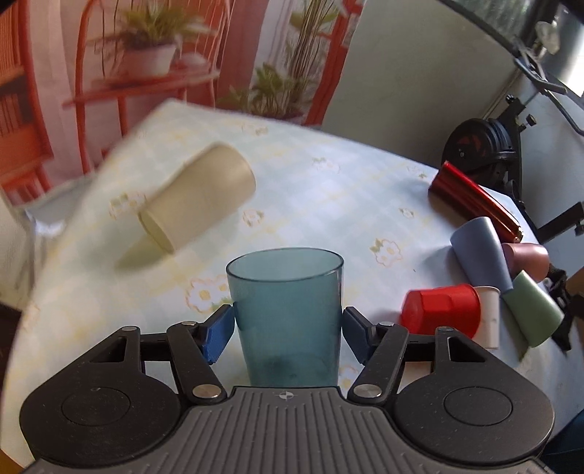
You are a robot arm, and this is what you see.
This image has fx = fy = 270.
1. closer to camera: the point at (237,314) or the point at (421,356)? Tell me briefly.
Closer: the point at (421,356)
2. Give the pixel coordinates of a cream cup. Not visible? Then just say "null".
(199,202)
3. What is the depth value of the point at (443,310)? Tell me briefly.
Roughly 209 mm.
